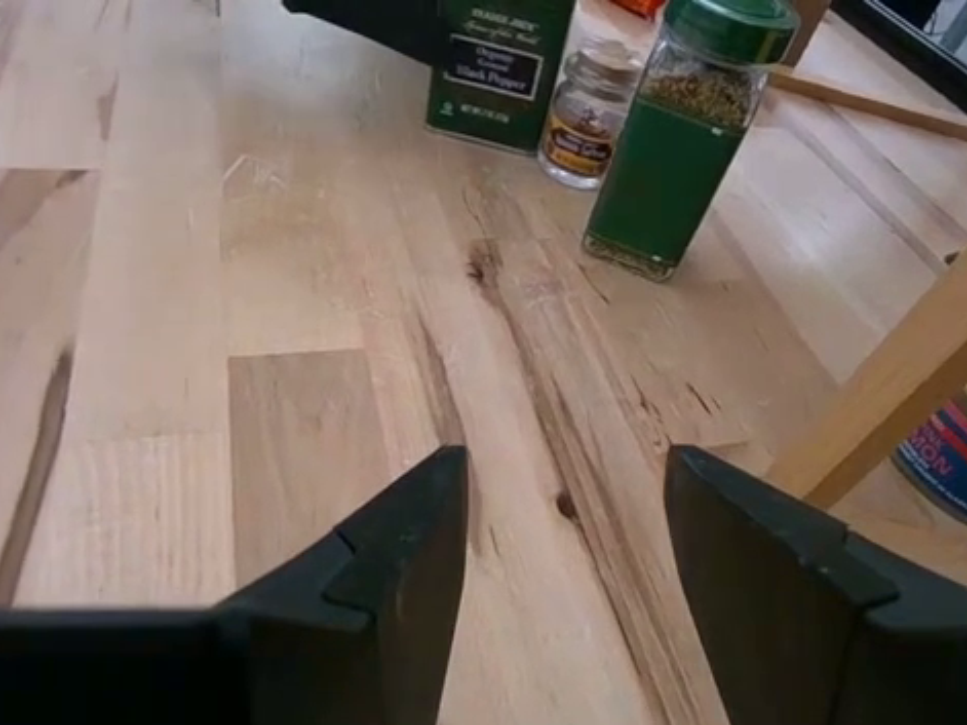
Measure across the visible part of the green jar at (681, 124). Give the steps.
True span ~ 4.1 cm
Edges: (633, 101), (735, 150)
Span in the image = sqrt((735 - 633)**2 + (150 - 101)**2) = 113 px
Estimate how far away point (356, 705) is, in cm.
5.3
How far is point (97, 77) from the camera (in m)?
0.302
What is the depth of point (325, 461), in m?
0.196
